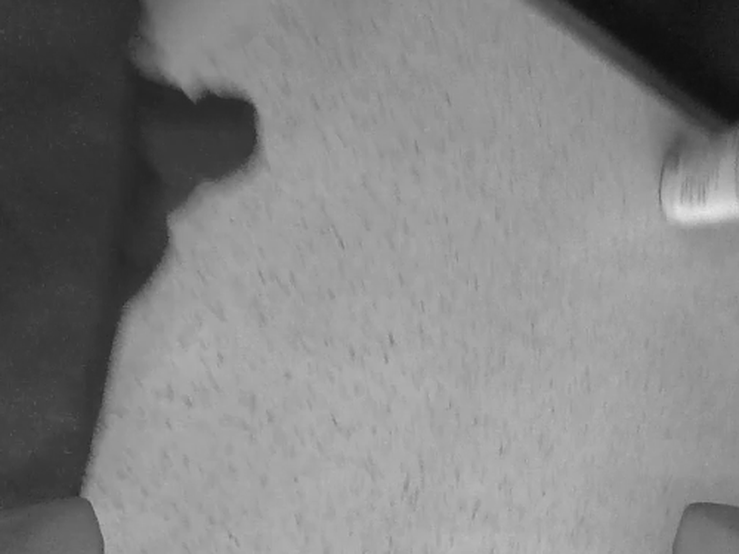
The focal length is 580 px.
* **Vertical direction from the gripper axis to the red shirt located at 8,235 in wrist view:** up
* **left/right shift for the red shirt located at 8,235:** left: 88 mm
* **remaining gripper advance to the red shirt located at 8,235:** 58 mm
